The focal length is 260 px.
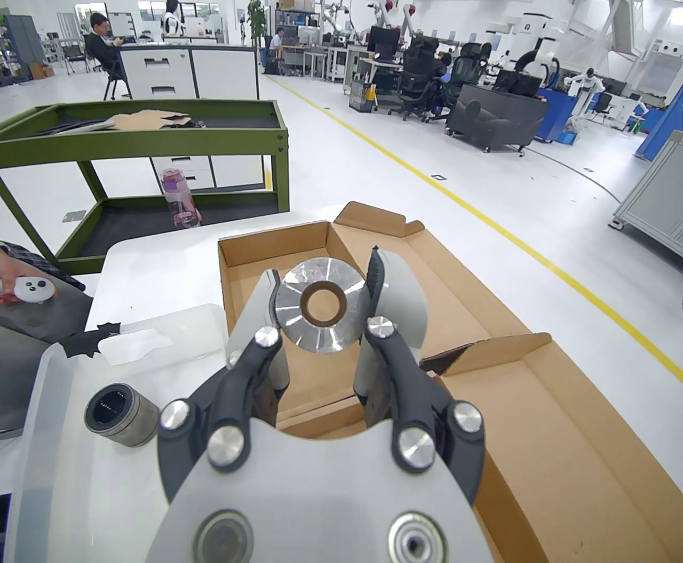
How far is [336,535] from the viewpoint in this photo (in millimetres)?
44

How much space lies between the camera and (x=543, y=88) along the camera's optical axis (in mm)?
3369

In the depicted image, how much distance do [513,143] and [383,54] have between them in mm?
2405

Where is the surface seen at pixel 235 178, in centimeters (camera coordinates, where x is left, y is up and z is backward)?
(74.8, 70.0, -191.5)

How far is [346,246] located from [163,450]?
41.3cm

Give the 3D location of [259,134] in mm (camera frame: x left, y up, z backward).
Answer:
(165, 300, -551)

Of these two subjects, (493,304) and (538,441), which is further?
(493,304)

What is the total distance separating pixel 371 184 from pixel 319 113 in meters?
2.35

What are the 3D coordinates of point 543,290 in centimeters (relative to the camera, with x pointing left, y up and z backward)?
(-120.2, -11.1, -140.5)

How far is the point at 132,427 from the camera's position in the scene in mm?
261

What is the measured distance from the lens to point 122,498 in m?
0.25

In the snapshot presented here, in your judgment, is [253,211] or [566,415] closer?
[566,415]

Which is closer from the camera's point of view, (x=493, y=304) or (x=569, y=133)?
(x=493, y=304)

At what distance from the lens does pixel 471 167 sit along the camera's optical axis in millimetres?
2746

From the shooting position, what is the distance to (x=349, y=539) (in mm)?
44

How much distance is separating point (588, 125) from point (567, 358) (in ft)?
26.64

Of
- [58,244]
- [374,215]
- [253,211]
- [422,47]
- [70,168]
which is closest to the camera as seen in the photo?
[374,215]

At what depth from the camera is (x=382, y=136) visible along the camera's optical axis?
3220 mm

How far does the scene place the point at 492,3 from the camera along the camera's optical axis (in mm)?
4048

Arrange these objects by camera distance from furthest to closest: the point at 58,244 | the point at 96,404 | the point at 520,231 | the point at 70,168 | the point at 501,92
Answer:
1. the point at 501,92
2. the point at 70,168
3. the point at 520,231
4. the point at 58,244
5. the point at 96,404

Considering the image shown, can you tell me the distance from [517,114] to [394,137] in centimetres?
151.3

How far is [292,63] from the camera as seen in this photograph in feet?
18.42

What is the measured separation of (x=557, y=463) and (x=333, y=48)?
673.8cm
